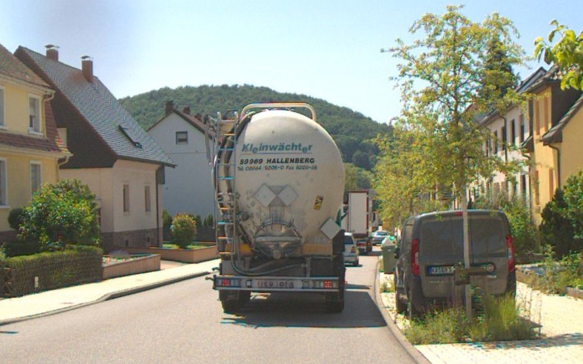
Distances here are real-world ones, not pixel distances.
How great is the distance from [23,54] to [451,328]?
127 feet

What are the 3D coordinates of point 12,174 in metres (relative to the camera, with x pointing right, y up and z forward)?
(-9.93, 0.25, 37.56)

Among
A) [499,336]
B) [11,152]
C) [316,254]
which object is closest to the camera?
[499,336]

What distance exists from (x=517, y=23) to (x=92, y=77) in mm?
45592

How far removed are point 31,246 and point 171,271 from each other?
7.90 meters

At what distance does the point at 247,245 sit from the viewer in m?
19.7

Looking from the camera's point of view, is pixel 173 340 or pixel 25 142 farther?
pixel 25 142

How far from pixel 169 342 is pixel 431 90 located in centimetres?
522

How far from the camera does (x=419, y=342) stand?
50.7ft

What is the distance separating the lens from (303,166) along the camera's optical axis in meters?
19.1

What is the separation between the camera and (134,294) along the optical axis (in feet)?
92.1

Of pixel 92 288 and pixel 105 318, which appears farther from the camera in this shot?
pixel 92 288

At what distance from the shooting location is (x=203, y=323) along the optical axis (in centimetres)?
1924

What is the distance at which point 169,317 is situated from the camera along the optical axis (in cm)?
2026

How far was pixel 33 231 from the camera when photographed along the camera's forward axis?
32603 mm

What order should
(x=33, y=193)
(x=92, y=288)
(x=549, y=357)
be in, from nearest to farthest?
(x=549, y=357)
(x=92, y=288)
(x=33, y=193)

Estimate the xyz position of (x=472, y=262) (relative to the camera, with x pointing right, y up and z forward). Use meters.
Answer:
(2.93, -1.25, 17.23)

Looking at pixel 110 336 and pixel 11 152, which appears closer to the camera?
pixel 110 336

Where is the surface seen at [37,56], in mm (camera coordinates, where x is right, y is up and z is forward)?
(-12580, 5952, 52584)

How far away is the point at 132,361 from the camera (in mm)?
13240

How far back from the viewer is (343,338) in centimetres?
1653

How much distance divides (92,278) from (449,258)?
17.5 m

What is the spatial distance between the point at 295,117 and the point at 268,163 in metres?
1.03
